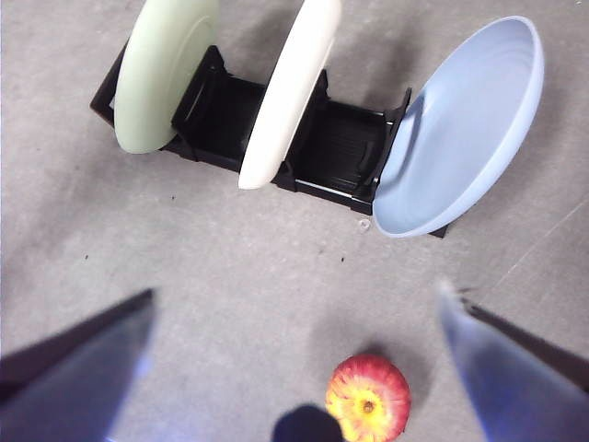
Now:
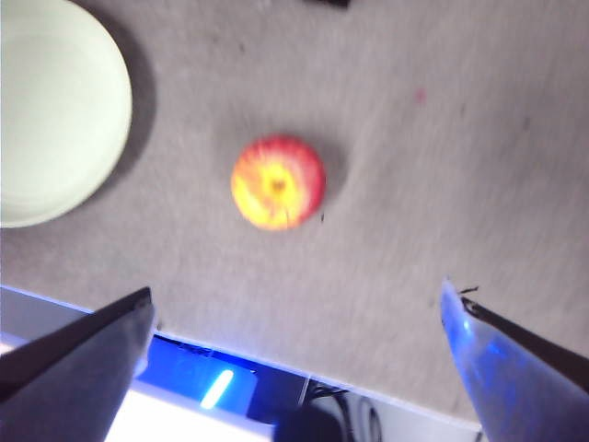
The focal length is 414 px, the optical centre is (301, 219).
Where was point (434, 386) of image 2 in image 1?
out of view
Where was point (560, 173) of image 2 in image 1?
out of view
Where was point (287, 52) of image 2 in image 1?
[381, 267]
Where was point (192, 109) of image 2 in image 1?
[296, 307]
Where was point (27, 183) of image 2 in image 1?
[155, 356]
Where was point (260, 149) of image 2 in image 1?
[355, 370]
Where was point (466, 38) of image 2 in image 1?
[545, 273]
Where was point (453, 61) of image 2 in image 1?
[533, 293]
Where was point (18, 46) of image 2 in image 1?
[168, 240]
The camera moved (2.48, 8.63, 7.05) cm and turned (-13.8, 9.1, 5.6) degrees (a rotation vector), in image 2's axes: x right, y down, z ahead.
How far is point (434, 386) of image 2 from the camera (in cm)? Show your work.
Same point in image 1: out of view, so can't triangulate
Depth ≈ 33.7 cm
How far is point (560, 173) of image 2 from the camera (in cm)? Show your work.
Same point in image 1: out of view, so can't triangulate
Depth ≈ 34.3 cm
